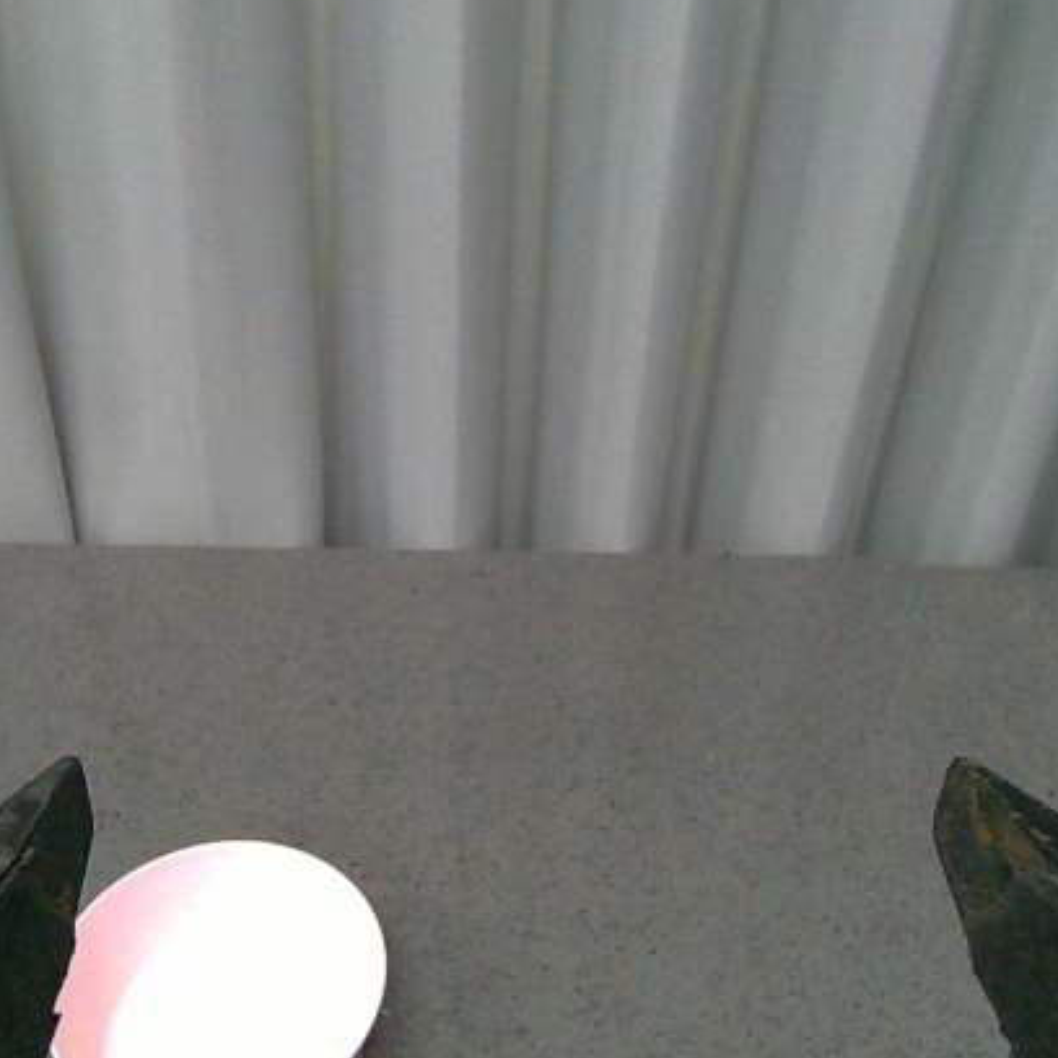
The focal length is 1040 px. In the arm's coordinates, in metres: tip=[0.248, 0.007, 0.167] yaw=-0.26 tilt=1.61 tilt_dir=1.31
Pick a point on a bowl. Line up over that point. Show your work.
Bowl: pixel (229, 991)
Spot straight below the gripper: below the picture
Error right in the picture ≈ -0.085 m
Error up in the picture ≈ 0.206 m
Picture right, in the arm's axes = (cos(yaw), sin(yaw)) = (cos(-0.26), sin(-0.26)) = (0.966, -0.257)
Picture up, in the arm's axes = (-sin(yaw), cos(yaw)) = (0.257, 0.966)
Move = error right × picture right + error up × picture up = -0.085 × (0.966, -0.257) + 0.206 × (0.257, 0.966) = (-0.029, 0.221) m
Target = tip + move = (0.248, 0.007) + (-0.029, 0.221) = (0.219, 0.228) m
Distance to move = √((-0.029)² + 0.221²) = 0.223 m
Lined up before moving (within 0.02 m)? 0.223 ≥ 0.02, so no
